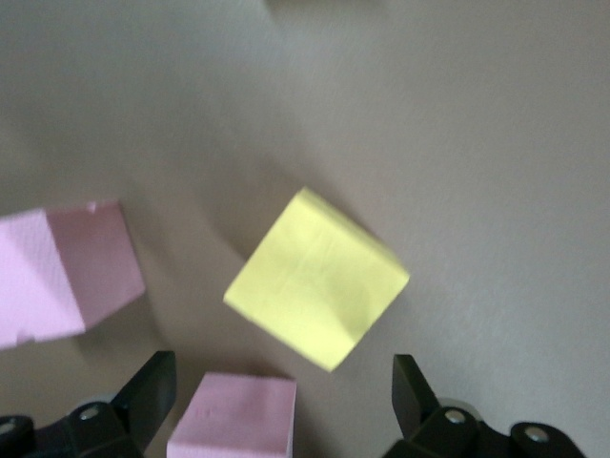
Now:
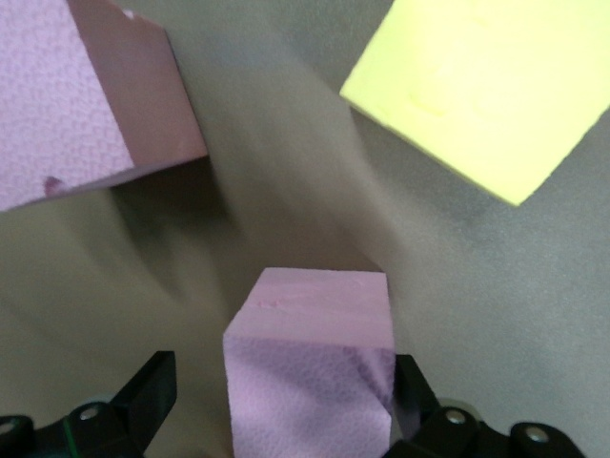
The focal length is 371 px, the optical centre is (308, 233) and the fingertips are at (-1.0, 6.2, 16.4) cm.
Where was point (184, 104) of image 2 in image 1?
[129, 256]
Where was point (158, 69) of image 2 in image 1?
[111, 238]
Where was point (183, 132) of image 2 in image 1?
[126, 282]
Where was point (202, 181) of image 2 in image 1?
[140, 308]
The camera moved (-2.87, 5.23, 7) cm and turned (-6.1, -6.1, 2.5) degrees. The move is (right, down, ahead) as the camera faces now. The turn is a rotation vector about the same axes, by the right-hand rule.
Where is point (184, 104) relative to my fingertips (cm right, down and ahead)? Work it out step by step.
In image 1: (129, 256)
Lens distortion: small
Without the rotation = (129, 256) rotated by (6.1, 6.1, -2.5) degrees = (176, 223)
Shift in y = 223 - 104 = 119 px
Pixels from centre = 223 - 233 = -10 px
Depth = (focal length · move down - pixels from centre · move ahead) / shift = (371 · 5.23 - (-10) · 7) / 119 = (1940.33 - (-70)) / 119 = 2010.33 / 119 = 16.9 cm
Right of the camera = (x - centre x) · depth / focal length = (184 - 308) · 16.9 / 371 = -5.6 cm
Down from the camera = (y - centre y) · depth / focal length = (104 - 233) · 16.9 / 371 = -5.9 cm
From the fingertips = (right, down, depth) - fingertips = (-5.6, -5.9, 16.9) - (-1.0, 6.2, 16.4) = (-4.6, -12.1, 0.5) cm
Is that point where the fingertips would close? no
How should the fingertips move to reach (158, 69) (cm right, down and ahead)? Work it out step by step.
In image 1: (111, 238)
Lens distortion: small
Without the rotation = (111, 238) rotated by (6.1, 6.1, -2.5) degrees = (158, 206)
Shift in y = 206 - 69 = 137 px
Pixels from centre = 206 - 233 = -27 px
Depth = (focal length · move down - pixels from centre · move ahead) / shift = (371 · 5.23 - (-27) · 7) / 137 = (1940.33 - (-189)) / 137 = 2129.33 / 137 = 15.5 cm
Right of the camera = (x - centre x) · depth / focal length = (158 - 308) · 15.5 / 371 = -6.3 cm
Down from the camera = (y - centre y) · depth / focal length = (69 - 233) · 15.5 / 371 = -6.9 cm
From the fingertips = (right, down, depth) - fingertips = (-6.3, -6.9, 15.5) - (-1.0, 6.2, 16.4) = (-5.3, -13.1, -0.9) cm
Is that point where the fingertips would close? no
